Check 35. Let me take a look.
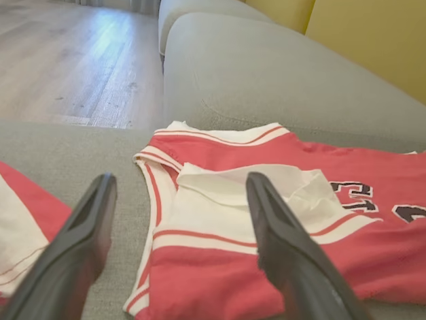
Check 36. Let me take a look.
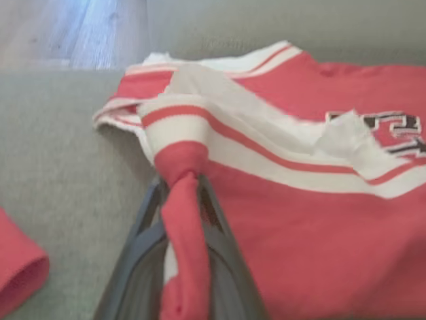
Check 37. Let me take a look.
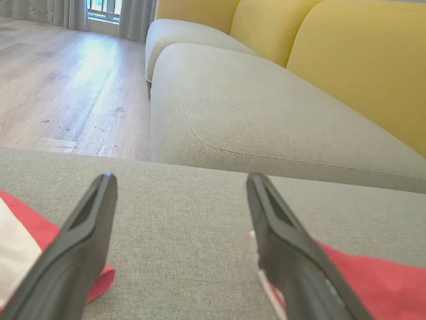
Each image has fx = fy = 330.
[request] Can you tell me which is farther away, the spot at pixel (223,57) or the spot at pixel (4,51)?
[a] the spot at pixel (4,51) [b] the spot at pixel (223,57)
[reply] [a] the spot at pixel (4,51)
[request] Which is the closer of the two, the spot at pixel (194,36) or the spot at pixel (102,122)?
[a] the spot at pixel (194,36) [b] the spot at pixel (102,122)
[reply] [b] the spot at pixel (102,122)
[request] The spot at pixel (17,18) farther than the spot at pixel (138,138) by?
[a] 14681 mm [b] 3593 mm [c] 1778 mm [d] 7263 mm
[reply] [c] 1778 mm
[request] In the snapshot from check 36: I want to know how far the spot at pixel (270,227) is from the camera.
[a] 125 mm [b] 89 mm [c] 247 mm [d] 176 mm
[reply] [a] 125 mm
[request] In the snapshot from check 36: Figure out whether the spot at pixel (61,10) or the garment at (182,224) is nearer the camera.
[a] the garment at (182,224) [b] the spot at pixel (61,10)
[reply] [a] the garment at (182,224)
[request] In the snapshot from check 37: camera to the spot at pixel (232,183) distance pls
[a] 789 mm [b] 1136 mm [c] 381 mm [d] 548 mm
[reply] [c] 381 mm
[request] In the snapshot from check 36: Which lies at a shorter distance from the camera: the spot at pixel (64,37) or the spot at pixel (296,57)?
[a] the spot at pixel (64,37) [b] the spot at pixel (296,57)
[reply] [b] the spot at pixel (296,57)
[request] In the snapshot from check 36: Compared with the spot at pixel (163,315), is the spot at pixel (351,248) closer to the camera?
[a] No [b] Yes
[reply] [a] No
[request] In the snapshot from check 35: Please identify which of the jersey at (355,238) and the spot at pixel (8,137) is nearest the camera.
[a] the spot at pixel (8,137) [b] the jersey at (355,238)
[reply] [b] the jersey at (355,238)
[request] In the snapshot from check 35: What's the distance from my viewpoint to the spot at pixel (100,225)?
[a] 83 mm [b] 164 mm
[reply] [a] 83 mm
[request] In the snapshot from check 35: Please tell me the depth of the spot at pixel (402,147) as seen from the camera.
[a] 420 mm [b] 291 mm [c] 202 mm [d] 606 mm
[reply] [d] 606 mm
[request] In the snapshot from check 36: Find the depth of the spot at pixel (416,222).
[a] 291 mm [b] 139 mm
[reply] [b] 139 mm
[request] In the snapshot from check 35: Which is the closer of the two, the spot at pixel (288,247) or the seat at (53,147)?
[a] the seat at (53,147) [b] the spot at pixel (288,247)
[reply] [b] the spot at pixel (288,247)
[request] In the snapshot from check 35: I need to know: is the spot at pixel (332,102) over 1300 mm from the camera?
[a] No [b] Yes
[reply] [a] No
